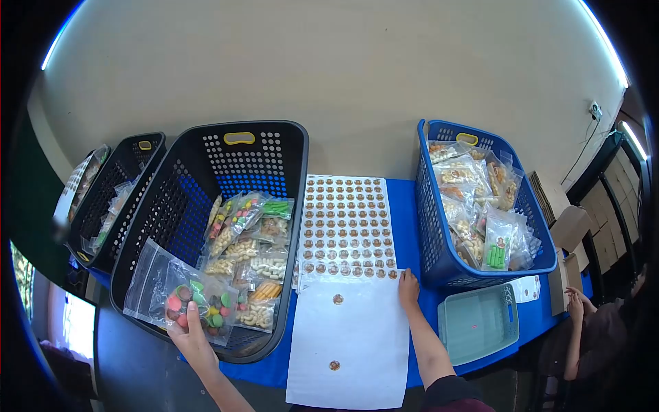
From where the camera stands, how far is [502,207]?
1.991 feet

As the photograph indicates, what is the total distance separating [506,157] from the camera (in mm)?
611

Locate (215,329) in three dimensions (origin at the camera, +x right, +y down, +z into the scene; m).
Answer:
(-0.168, 0.172, 0.229)

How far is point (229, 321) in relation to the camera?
0.257m

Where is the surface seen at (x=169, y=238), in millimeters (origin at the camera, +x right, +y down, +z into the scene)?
(-488, 89, 485)

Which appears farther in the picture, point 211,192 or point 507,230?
point 211,192

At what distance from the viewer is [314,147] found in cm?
84.5

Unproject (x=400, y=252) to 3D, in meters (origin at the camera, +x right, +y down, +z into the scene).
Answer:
(0.235, 0.149, 0.694)

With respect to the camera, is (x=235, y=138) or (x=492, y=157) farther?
(x=492, y=157)

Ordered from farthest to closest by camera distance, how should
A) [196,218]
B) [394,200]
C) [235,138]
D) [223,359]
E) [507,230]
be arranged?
[394,200] → [196,218] → [235,138] → [507,230] → [223,359]

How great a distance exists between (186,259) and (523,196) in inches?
46.84

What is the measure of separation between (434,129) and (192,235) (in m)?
0.926

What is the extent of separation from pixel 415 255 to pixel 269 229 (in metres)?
0.504

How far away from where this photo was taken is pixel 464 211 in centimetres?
51.8

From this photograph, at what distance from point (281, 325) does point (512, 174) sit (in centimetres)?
86.6

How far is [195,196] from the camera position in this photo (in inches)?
24.20

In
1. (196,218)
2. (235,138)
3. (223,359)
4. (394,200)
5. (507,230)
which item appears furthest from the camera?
(394,200)

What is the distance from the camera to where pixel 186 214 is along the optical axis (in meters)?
0.574

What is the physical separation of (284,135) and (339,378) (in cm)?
70.8

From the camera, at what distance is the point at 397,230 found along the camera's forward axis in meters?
0.743

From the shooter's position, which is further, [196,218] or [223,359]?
[196,218]

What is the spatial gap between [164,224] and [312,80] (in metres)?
0.727

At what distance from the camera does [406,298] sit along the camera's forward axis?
537mm
